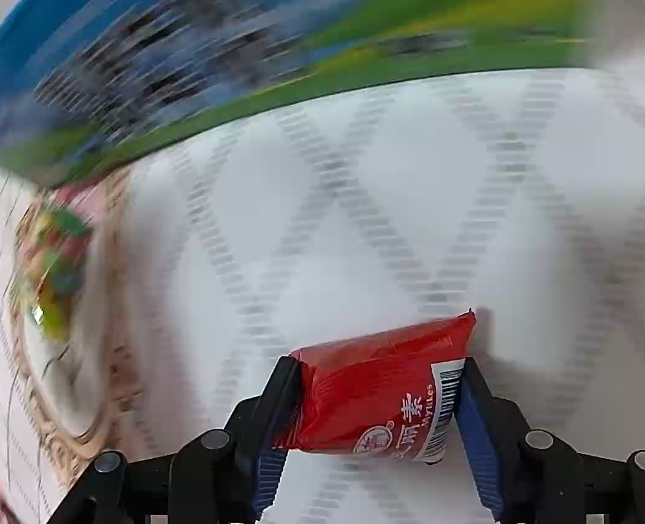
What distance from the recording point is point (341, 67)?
138mm

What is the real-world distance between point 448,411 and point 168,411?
5.41 inches

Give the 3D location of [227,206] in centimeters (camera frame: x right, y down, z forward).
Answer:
(-4.4, -2.6, 17.2)

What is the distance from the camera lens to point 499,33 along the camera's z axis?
0.108 meters

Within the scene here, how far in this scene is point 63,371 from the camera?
0.216 metres

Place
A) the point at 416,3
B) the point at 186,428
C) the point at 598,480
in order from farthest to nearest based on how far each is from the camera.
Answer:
1. the point at 186,428
2. the point at 416,3
3. the point at 598,480

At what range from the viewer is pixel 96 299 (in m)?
0.202

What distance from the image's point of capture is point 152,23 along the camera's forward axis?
0.348ft

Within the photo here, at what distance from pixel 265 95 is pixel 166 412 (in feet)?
0.516

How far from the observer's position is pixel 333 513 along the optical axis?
132mm

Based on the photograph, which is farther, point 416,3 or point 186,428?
point 186,428

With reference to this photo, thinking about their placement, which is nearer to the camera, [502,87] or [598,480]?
[598,480]

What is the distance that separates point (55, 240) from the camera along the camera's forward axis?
0.723 ft

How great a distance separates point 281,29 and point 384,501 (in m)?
0.178

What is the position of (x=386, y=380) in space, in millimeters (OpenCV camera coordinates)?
(16, 31, 96)

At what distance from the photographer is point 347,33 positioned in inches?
4.66

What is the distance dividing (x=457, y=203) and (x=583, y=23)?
8.6cm

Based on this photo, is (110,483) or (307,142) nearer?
(110,483)

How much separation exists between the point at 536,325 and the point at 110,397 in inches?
8.71

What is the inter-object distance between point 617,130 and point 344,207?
0.111 m

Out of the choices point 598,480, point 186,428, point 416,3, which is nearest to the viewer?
point 598,480

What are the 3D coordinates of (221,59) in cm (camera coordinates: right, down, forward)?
(-4.2, -7.9, 13.1)

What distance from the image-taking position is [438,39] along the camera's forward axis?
117mm
